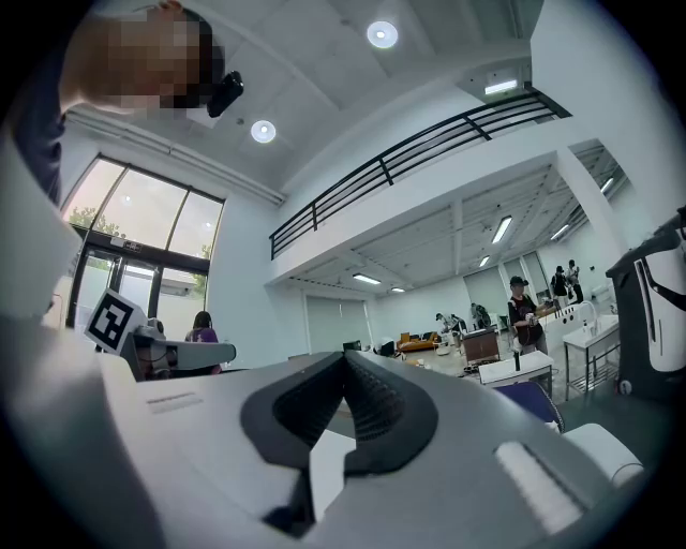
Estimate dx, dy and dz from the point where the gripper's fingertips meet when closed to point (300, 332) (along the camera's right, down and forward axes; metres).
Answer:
(-1.092, 1.430, 3.610)

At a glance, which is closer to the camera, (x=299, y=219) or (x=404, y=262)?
(x=299, y=219)

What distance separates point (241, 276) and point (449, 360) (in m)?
5.427

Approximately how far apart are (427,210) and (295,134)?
3.620 metres

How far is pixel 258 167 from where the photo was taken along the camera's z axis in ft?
12.183

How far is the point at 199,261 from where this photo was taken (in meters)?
2.599

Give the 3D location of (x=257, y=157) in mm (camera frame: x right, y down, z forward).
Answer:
(-2319, -3031, 3418)

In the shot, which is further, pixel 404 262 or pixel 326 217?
pixel 404 262

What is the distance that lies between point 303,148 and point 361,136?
63.30 inches

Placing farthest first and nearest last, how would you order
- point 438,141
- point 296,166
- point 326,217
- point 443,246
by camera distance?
point 296,166, point 443,246, point 326,217, point 438,141

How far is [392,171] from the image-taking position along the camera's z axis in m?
2.141

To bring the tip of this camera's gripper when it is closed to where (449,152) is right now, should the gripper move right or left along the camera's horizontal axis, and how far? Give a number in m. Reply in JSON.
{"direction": "right", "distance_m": 1.421}

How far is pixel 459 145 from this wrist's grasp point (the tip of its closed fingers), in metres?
2.689

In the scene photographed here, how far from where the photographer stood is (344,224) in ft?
7.342

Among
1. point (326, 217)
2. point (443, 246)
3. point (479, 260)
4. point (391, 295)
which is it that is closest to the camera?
point (326, 217)

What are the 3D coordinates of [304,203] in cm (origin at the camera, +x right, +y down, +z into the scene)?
(-92.9, -156.7, 344.9)

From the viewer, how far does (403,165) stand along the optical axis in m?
2.044

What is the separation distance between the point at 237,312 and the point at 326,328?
246.6 centimetres

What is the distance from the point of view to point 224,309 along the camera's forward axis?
2.575m

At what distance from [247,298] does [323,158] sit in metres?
3.509

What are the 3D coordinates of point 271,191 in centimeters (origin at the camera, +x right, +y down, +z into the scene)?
(-193.4, -210.8, 374.9)

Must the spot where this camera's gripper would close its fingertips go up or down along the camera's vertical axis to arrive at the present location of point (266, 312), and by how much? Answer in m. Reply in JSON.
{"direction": "down", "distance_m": 0.823}

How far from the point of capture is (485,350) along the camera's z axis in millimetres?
2689

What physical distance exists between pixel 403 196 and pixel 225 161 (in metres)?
4.302

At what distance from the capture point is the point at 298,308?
392.0cm

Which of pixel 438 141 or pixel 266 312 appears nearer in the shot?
pixel 438 141

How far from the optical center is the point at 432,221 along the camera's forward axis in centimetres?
234.5
